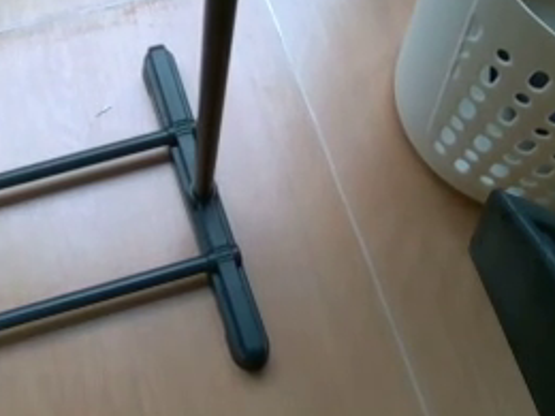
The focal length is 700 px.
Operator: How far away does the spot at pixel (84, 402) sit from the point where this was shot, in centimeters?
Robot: ~69.2 centimeters
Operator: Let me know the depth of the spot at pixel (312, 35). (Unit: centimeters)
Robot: ~93.2 centimeters
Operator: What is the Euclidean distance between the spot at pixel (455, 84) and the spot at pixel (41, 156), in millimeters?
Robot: ~464 millimeters
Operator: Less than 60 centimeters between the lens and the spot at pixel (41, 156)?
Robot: no
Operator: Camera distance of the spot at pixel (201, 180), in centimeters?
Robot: ~74.5 centimeters
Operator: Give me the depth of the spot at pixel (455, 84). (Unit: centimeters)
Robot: ~72.3 centimeters
